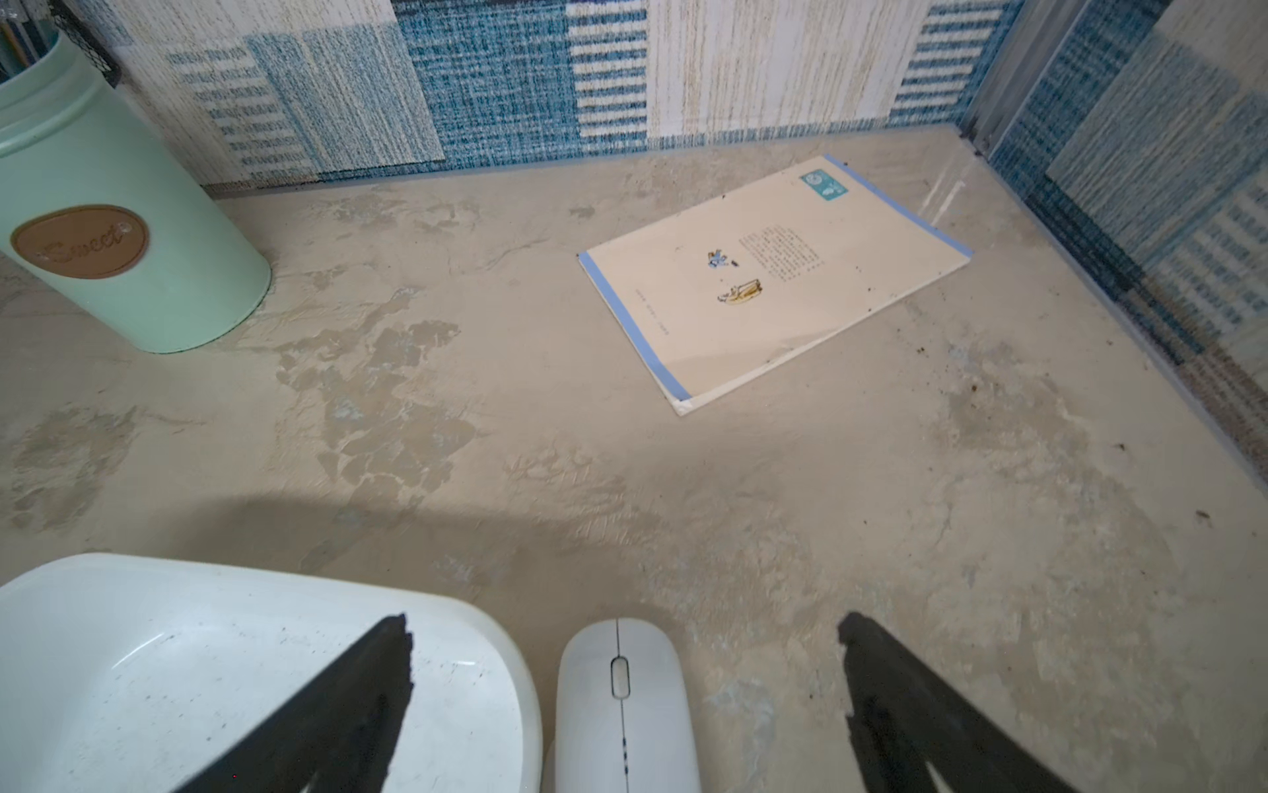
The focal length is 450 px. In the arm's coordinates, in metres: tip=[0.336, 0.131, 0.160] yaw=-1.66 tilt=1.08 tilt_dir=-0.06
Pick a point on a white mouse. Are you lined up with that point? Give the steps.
White mouse: at (623, 717)
Going straight down, the gripper lands at: (644, 689)
Error right in the picture ≈ -0.008 m
Error up in the picture ≈ -0.010 m
Picture right, in the arm's axes = (cos(yaw), sin(yaw)) = (cos(-1.66), sin(-1.66)) = (-0.089, -0.996)
Picture up, in the arm's axes = (-sin(yaw), cos(yaw)) = (0.996, -0.089)
Move = error right * picture right + error up * picture up = -0.008 * (-0.089, -0.996) + (-0.010) * (0.996, -0.089) = (-0.009, 0.009) m
New position = tip + move = (0.336, 0.131) + (-0.009, 0.009) = (0.327, 0.140) m
Distance to move = sqrt((-0.009)^2 + 0.009^2) = 0.013 m
Lined up (within 0.02 m)? 0.013 < 0.02, so yes
